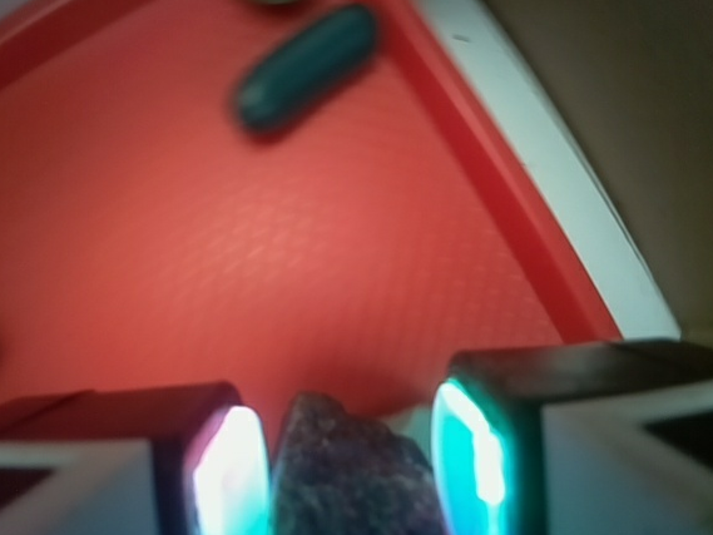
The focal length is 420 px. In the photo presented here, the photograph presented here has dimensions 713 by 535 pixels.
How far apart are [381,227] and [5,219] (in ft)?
0.552

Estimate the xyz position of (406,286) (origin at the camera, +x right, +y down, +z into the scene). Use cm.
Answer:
(2.3, 0.9, 19.0)

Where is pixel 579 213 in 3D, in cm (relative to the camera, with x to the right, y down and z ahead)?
(11.1, -2.7, 20.4)

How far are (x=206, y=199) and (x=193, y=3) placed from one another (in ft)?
0.310

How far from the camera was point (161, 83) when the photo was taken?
180 mm

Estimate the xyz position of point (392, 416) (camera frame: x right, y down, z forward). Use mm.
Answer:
(16, 67, 185)

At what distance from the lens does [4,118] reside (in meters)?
0.171

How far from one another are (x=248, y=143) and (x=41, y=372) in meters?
0.136

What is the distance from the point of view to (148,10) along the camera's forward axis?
0.182 meters

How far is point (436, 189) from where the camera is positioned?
0.636ft

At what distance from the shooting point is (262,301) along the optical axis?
182mm

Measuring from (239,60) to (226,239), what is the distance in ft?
0.272

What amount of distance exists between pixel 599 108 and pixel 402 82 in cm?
9.0

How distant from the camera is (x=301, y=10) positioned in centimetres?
19.0

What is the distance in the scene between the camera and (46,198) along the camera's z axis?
17.2cm

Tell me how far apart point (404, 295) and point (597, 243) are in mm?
102

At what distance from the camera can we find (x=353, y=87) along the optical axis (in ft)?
0.627

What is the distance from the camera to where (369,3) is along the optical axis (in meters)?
0.188
